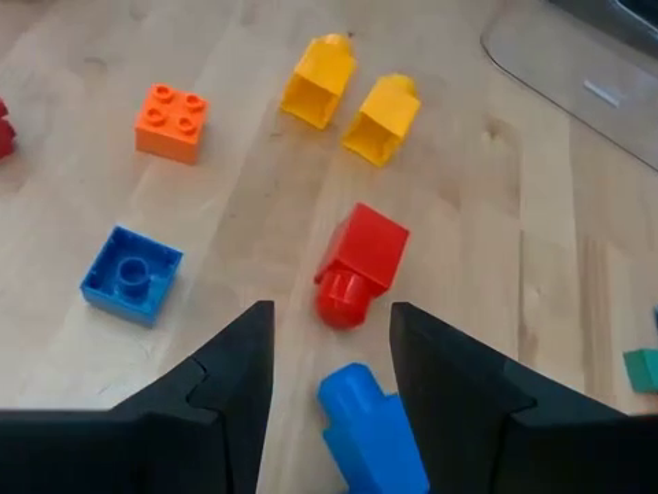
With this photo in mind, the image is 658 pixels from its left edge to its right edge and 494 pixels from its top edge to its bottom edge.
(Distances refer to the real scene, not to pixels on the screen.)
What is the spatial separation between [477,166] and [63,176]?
0.265 meters

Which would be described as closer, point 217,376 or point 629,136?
point 217,376

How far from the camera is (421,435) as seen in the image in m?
0.090

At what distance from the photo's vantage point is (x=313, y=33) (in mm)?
322

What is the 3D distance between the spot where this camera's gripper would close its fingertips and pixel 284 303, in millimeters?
119

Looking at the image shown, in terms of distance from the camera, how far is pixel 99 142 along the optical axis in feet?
0.738

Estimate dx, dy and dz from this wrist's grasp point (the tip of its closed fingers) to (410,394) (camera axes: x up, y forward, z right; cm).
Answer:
(-1.1, -1.6, 1.6)

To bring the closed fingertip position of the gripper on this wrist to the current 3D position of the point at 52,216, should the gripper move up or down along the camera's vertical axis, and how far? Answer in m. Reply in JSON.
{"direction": "up", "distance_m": 0.035}

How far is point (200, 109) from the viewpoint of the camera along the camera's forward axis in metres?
0.232

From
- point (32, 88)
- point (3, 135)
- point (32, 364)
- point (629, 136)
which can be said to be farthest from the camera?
point (629, 136)

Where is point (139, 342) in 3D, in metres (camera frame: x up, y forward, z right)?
(-0.043, 0.192, -0.085)

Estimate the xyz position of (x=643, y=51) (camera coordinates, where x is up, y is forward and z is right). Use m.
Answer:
(0.207, 0.498, 0.332)

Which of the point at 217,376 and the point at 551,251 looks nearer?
the point at 217,376

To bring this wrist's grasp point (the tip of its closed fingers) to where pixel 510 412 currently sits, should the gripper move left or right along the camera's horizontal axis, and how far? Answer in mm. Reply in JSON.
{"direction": "right", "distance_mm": 23}

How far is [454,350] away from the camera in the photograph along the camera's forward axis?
8.0 cm

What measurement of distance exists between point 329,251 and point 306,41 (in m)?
0.169

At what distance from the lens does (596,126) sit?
402 mm

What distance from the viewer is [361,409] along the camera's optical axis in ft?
0.627

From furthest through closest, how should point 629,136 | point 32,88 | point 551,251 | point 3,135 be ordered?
point 629,136
point 551,251
point 32,88
point 3,135

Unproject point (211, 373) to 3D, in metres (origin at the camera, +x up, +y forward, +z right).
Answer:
(-0.020, 0.068, -0.018)

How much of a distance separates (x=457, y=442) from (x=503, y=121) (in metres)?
0.333

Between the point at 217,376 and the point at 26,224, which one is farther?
the point at 26,224

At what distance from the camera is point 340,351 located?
0.744ft

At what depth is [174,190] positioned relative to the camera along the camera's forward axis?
0.754ft

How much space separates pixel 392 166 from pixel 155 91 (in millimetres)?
152

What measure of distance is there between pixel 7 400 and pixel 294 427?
0.394 feet

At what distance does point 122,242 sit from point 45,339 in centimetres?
5.2
